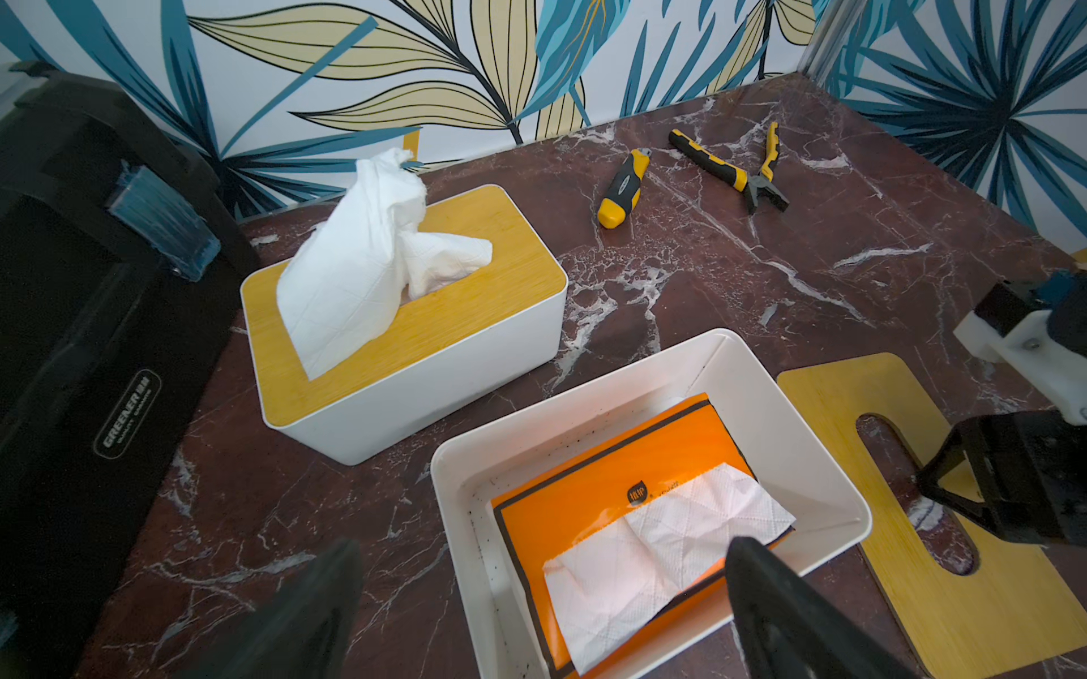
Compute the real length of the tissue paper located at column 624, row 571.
130 millimeters
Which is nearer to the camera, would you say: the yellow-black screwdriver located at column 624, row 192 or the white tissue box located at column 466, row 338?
the white tissue box
